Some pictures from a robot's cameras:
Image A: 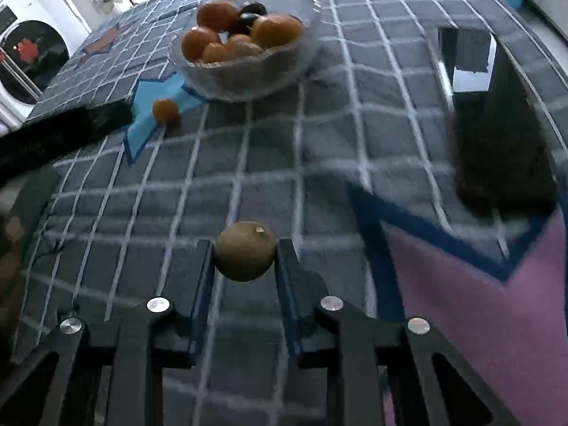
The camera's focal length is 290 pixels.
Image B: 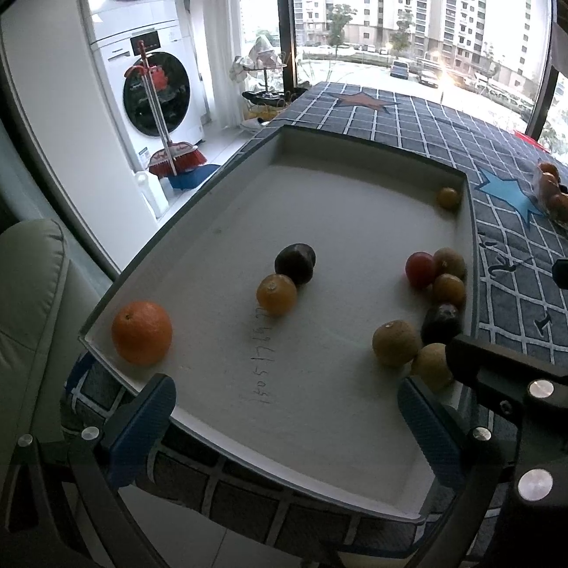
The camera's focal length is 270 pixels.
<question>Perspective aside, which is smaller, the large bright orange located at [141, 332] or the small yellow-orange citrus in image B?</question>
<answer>The small yellow-orange citrus.</answer>
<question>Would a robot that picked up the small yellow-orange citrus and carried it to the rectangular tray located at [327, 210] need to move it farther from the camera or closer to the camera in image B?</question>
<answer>Farther.</answer>
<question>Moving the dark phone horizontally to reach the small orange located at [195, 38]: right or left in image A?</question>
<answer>Left.</answer>
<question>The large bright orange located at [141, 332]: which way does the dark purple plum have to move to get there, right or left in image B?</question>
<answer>Left.</answer>
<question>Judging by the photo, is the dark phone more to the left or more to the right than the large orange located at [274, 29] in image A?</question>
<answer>Right.</answer>
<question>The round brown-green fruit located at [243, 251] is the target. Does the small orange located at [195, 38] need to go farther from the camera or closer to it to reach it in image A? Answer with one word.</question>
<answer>Closer.</answer>
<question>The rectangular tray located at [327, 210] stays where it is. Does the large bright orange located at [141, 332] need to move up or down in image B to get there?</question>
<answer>Up.</answer>
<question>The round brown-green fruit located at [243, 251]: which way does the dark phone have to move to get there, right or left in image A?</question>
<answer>Left.</answer>
